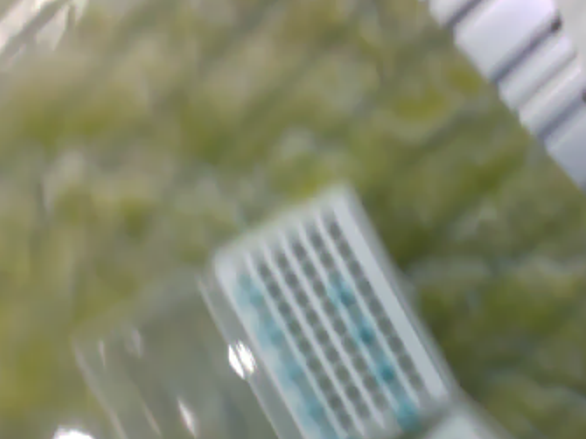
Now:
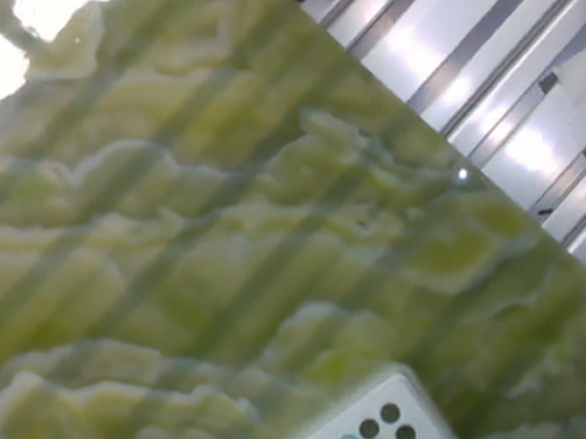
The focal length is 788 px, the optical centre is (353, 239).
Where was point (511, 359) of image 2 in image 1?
[453, 204]
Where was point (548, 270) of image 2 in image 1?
[496, 131]
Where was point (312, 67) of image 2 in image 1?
out of view
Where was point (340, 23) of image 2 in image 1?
out of view
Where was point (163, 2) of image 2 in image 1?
out of view
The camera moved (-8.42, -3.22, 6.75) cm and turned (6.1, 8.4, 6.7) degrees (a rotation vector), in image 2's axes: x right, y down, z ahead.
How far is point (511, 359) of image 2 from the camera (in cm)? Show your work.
Same point in image 1: (453, 204)
Lens distortion: small
Without the rotation = (453, 204) rotated by (-6.1, -8.4, -6.7) degrees = (337, 283)
Shift in x = 337 - 511 = -174 px
Pixels from centre = 337 - 353 = -16 px
Depth = (focal length · move right - pixels from centre · move ahead) / shift = (788 · (-8.42) - (-16) · 6.75) / (-174) = (-6634.96 - (-108)) / (-174) = -6526.96 / (-174) = 37.5 cm
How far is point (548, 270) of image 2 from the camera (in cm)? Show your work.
Same point in image 1: (496, 131)
Lens distortion: small
Without the rotation = (496, 131) rotated by (-6.1, -8.4, -6.7) degrees = (370, 208)
Shift in x = 370 - 548 = -178 px
Pixels from centre = 370 - 353 = 17 px
Depth = (focal length · move right - pixels from centre · move ahead) / shift = (788 · (-8.42) - 17 · 6.75) / (-178) = (-6634.96 - 114.75) / (-178) = -6749.71 / (-178) = 37.9 cm
